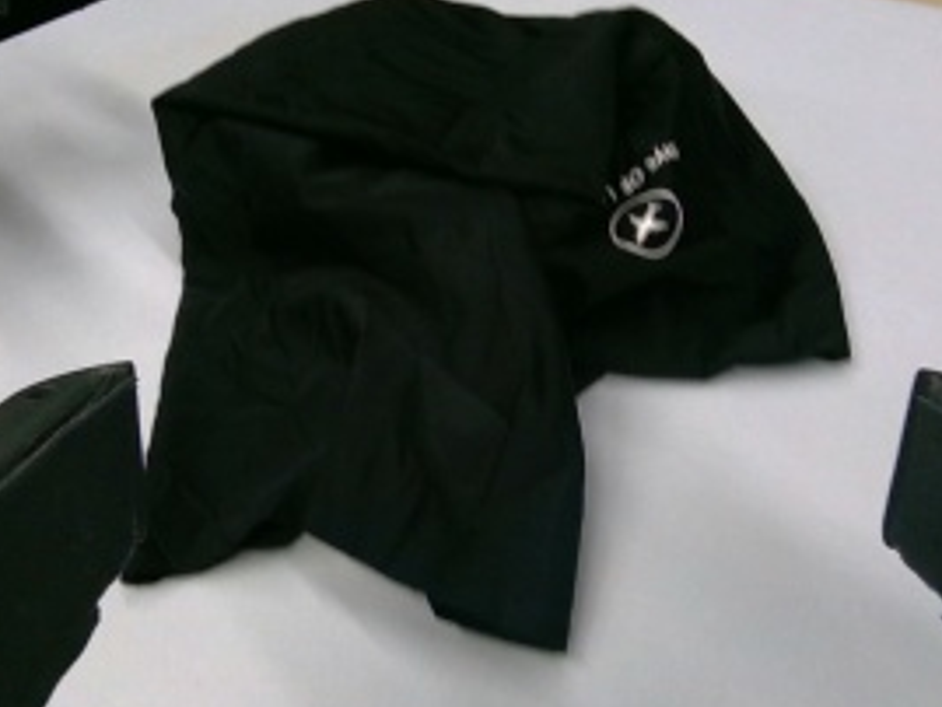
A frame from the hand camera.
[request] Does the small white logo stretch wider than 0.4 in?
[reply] yes
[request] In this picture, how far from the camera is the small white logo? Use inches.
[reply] about 9 in
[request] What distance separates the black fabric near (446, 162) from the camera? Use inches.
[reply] about 9 in
